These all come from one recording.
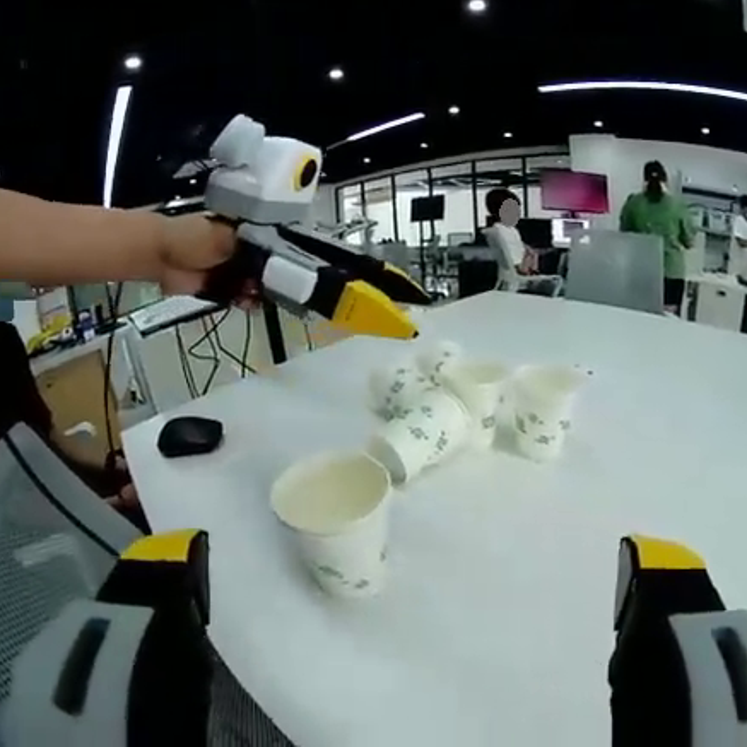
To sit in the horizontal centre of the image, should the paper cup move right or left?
Left
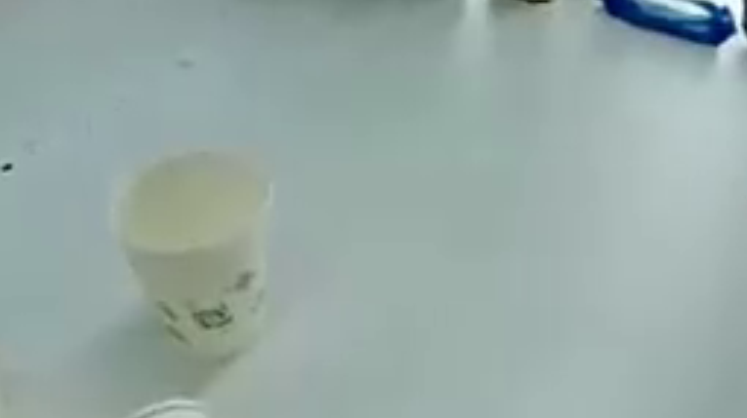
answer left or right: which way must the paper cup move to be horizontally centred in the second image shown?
Right
